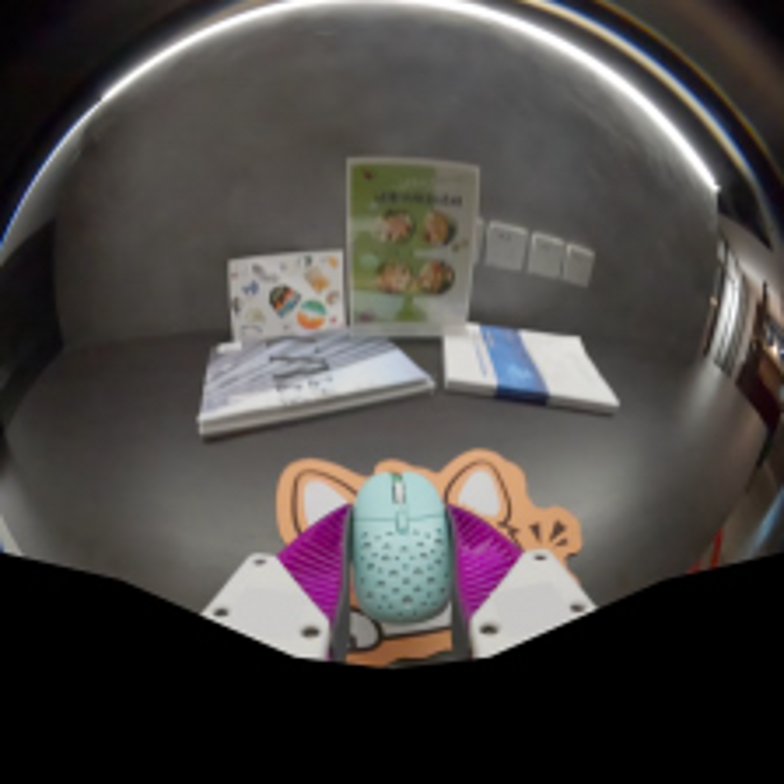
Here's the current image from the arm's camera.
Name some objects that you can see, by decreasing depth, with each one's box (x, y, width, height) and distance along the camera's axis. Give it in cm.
white wall socket: [564, 245, 31, 42], 57.8 cm
white wall socket: [528, 234, 36, 46], 55.6 cm
white wall socket: [486, 220, 42, 53], 54.5 cm
white card with stickers: [228, 248, 118, 95], 49.7 cm
white book with blue band: [444, 322, 176, 91], 46.0 cm
green picture book: [346, 158, 134, 178], 44.0 cm
white and grey book: [196, 332, 238, 106], 40.2 cm
orange cat-shaped mouse pad: [276, 452, 305, 213], 27.9 cm

